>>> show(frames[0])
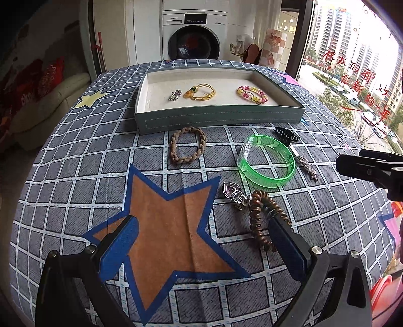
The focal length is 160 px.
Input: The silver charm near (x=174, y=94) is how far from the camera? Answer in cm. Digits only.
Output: 26.2
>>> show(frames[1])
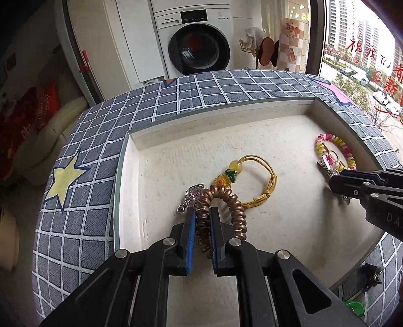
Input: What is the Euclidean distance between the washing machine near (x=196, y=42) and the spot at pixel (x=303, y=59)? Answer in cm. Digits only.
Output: 79.9
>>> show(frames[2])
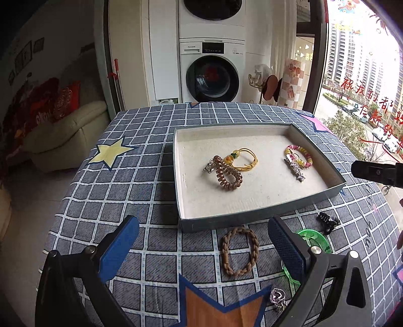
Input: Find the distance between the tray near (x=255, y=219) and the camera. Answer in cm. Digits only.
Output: 18.5
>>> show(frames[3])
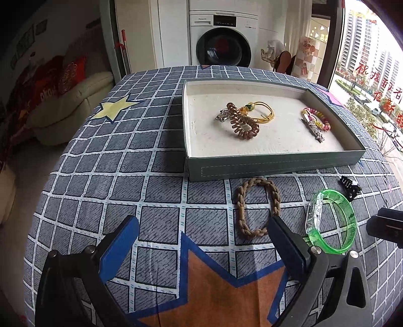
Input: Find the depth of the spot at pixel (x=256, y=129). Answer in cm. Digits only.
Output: 19.2
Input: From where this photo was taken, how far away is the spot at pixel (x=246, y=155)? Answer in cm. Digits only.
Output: 13.3
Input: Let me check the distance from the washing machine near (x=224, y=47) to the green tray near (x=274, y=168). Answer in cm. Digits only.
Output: 131.0
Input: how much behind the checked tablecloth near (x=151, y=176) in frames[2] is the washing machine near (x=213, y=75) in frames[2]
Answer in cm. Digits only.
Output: 89.4
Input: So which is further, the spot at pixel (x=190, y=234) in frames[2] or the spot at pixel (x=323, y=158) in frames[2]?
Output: spot at pixel (x=323, y=158) in frames[2]
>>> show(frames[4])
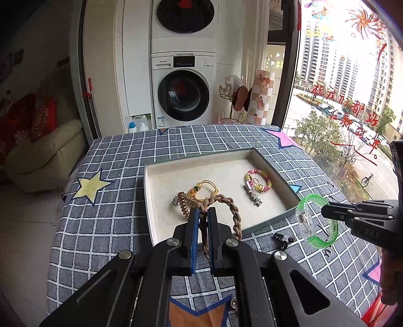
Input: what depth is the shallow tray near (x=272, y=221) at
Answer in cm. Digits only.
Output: 25.5
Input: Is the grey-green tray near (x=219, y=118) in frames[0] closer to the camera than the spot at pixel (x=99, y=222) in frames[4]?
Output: yes
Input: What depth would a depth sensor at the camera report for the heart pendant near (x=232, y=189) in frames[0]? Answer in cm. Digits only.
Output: 15.6
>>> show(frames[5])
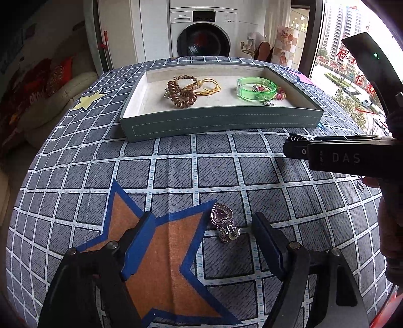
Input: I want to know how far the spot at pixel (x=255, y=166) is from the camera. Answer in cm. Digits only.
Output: 15.3
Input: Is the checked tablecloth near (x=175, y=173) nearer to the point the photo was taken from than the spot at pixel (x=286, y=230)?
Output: no
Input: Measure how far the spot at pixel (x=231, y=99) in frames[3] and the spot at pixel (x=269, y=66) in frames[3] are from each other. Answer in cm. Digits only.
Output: 130.7
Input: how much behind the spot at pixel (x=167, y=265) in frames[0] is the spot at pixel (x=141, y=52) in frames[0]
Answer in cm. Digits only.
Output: 95.2
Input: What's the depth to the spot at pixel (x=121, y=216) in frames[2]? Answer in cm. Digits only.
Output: 19.7
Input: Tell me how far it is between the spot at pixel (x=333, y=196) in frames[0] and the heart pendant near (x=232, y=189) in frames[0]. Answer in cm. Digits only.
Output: 15.4
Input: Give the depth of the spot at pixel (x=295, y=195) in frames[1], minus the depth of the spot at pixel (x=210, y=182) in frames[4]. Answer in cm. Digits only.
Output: -20.3
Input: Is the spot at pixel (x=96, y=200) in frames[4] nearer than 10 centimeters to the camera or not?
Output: no
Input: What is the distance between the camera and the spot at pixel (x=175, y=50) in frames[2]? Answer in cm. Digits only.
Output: 104.9
